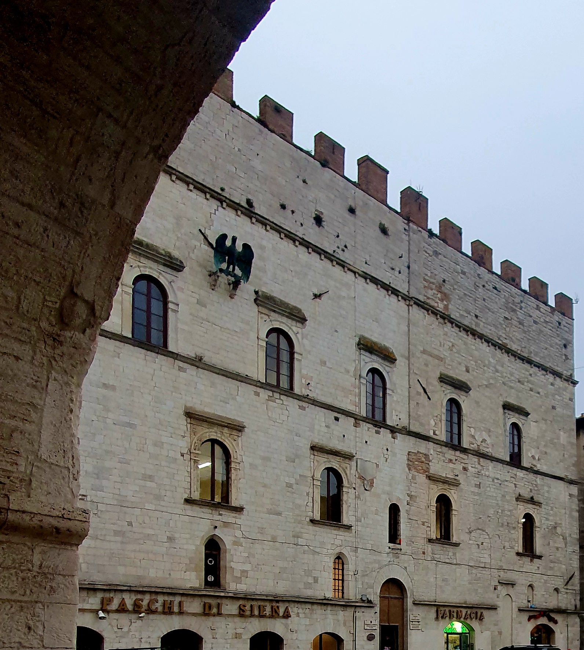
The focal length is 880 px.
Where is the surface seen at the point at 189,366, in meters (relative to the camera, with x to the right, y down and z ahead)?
(-1.97, 0.79, 16.81)

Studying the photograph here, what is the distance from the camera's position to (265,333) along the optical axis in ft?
61.0

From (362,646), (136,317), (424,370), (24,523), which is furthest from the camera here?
(424,370)

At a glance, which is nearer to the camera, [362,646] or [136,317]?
[136,317]

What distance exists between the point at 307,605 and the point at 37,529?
15.8 metres

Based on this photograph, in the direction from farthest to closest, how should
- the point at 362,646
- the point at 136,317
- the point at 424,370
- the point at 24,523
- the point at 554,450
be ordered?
the point at 554,450 > the point at 424,370 > the point at 362,646 > the point at 136,317 > the point at 24,523

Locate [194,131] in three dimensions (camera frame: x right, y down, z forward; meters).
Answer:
(-1.99, -3.98, 17.95)

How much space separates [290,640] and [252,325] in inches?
252

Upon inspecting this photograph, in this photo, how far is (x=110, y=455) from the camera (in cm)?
1505

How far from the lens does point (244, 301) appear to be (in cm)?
1831

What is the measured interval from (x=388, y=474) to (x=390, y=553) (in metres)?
1.84

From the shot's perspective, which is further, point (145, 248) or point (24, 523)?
point (145, 248)

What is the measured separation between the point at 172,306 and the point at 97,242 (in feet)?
44.4

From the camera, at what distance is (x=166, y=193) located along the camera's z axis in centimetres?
1714

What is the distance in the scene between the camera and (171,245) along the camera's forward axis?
17062 millimetres

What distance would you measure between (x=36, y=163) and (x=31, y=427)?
0.94 m

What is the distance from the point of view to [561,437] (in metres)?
28.7

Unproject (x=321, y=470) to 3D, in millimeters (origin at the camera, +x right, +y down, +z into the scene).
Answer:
(637, 3172, 19125)

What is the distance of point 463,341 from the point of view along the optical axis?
24953 mm

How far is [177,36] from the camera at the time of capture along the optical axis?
3209 mm

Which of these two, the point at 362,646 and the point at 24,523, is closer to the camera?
the point at 24,523

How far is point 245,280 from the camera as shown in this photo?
18328 mm

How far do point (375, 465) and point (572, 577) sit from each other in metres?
10.8
